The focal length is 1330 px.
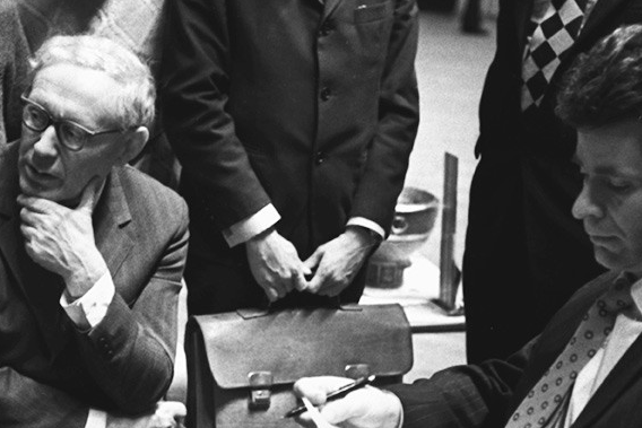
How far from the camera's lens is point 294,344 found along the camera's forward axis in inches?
117

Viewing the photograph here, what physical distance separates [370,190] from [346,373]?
1.91 ft

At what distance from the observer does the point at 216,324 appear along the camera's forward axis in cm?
294

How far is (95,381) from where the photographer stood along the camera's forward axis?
8.67ft

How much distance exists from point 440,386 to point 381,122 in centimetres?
112

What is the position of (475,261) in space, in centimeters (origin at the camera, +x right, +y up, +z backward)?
(41, -13, -362)

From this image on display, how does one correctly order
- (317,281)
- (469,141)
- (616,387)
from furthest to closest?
(469,141)
(317,281)
(616,387)

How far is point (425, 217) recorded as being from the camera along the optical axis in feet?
16.4

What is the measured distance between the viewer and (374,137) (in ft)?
11.4

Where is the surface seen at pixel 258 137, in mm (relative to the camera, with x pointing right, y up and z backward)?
(-157, 192, -3346)

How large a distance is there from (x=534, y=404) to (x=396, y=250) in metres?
2.75

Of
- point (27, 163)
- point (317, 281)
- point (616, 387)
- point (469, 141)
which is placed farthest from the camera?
point (469, 141)

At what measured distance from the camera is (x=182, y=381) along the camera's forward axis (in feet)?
9.70

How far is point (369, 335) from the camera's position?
304 centimetres

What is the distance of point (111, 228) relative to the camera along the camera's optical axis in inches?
108

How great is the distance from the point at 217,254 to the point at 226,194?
0.19 meters

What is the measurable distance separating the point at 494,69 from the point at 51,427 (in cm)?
158

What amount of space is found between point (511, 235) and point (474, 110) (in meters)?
4.86

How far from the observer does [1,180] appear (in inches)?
105

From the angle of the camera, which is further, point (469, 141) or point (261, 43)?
point (469, 141)

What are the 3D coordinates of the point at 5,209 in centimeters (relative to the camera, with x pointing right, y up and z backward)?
(-63, 1, -264)

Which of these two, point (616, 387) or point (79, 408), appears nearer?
point (616, 387)

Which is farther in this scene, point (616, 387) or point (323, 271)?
point (323, 271)
